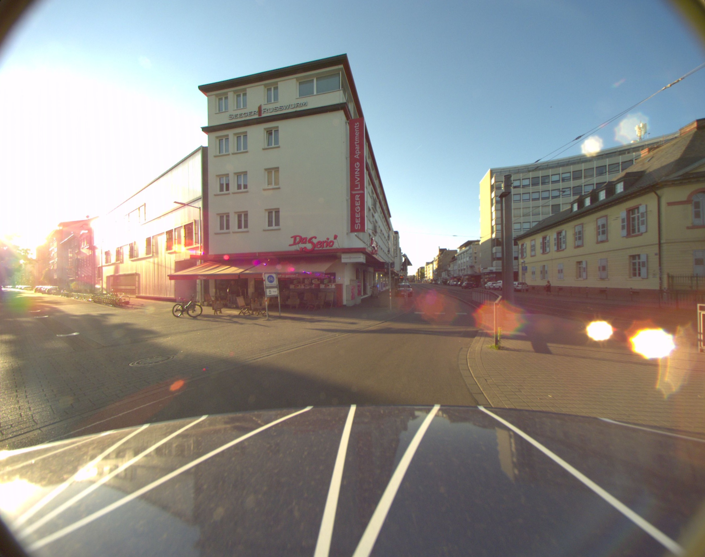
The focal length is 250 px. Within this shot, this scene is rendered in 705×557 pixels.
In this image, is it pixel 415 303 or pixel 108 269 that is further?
pixel 108 269

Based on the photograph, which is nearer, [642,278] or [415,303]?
[415,303]

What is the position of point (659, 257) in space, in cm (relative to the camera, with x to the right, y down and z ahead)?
(2371, -180, 1923)

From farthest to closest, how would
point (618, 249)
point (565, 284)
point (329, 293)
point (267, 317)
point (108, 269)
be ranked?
1. point (108, 269)
2. point (565, 284)
3. point (618, 249)
4. point (329, 293)
5. point (267, 317)

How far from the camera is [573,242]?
29.4 metres

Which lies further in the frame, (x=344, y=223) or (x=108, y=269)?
(x=108, y=269)

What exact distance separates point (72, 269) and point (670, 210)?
87424 millimetres

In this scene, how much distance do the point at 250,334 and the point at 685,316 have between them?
17618 millimetres

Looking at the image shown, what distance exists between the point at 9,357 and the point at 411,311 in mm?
14727

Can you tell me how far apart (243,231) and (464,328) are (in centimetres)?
1563

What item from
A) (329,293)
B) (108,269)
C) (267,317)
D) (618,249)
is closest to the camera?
(267,317)

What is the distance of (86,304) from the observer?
22862 millimetres

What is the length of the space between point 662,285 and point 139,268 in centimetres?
4808

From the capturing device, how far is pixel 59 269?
61540 millimetres

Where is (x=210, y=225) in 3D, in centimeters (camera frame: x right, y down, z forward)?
(-1038, -401, 1794)

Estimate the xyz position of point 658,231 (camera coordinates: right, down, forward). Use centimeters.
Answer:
(2374, -388, 1929)

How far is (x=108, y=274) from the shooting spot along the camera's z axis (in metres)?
35.4

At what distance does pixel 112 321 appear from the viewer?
42.0 ft

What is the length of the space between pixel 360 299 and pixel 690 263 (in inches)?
964

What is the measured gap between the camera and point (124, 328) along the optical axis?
34.3 feet

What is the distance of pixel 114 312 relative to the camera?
16964 mm

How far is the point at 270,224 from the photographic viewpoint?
17.2m

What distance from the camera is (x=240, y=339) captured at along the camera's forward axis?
7.85 metres
